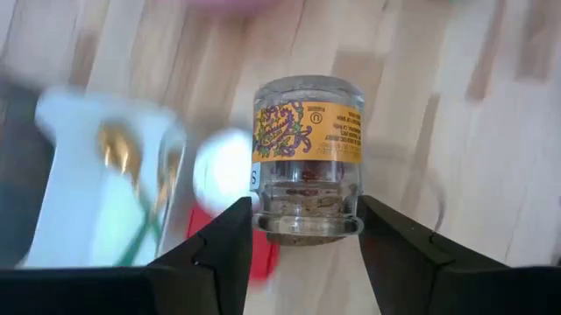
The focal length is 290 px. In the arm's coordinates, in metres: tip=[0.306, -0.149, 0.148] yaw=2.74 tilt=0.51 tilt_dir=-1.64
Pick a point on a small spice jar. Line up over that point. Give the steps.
Small spice jar: at (307, 156)
Spot straight below the gripper: (308, 209)
Error right in the picture ≈ 0.002 m
Error up in the picture ≈ 0.016 m
Picture right, in the arm's axes = (cos(yaw), sin(yaw)) = (cos(2.74), sin(2.74)) = (-0.920, 0.391)
Picture up, in the arm's axes = (-sin(yaw), cos(yaw)) = (-0.391, -0.920)
Move = error right × picture right + error up × picture up = 0.002 × (-0.920, 0.391) + 0.016 × (-0.391, -0.920) = (-0.008, -0.014) m
Goal = tip + move = (0.306, -0.149) + (-0.008, -0.014) = (0.298, -0.163) m
Length of the move = √((-0.008)² + (-0.014)²) = 0.016 m
Lined up before the move (within 0.02 m)? 0.016 < 0.02, so yes
